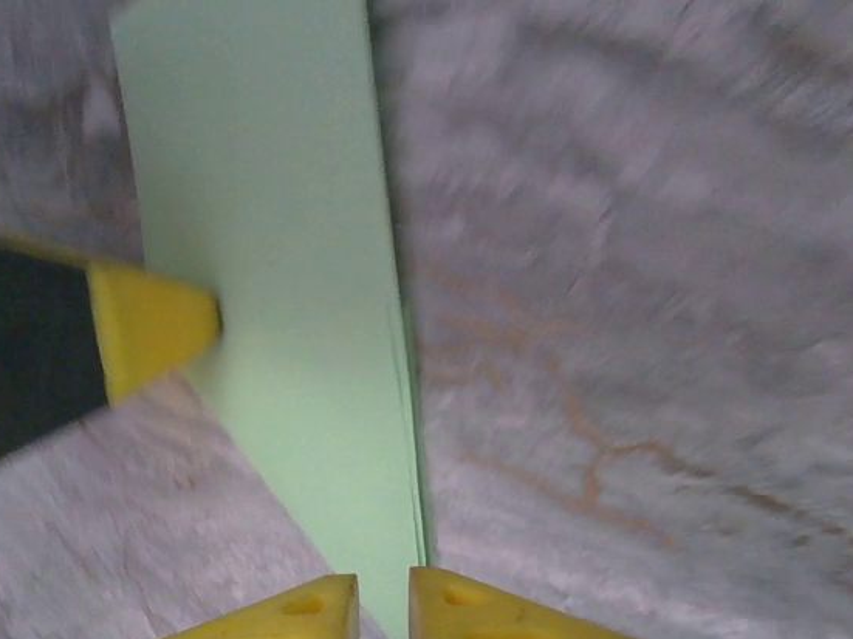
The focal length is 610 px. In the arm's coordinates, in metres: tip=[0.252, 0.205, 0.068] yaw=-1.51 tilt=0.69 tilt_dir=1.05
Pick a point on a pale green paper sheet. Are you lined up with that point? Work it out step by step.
Pale green paper sheet: at (250, 99)
Spot straight below the gripper: (515, 511)
Offset right in the image ≈ -0.073 m
Offset up in the image ≈ 0.105 m
Image right, in the arm's axes = (cos(yaw), sin(yaw)) = (cos(-1.51), sin(-1.51)) = (0.061, -0.998)
Image up, in the arm's axes = (-sin(yaw), cos(yaw)) = (0.998, 0.061)
Move = offset right · image right + offset up · image up = -0.073 · (0.061, -0.998) + 0.105 · (0.998, 0.061) = (0.100, 0.079) m
New position = tip + move = (0.252, 0.205) + (0.100, 0.079) = (0.352, 0.284) m
Length of the move = √(0.100² + 0.079²) = 0.127 m
Lined up (within 0.02 m)? 0.127 ≥ 0.02, so no
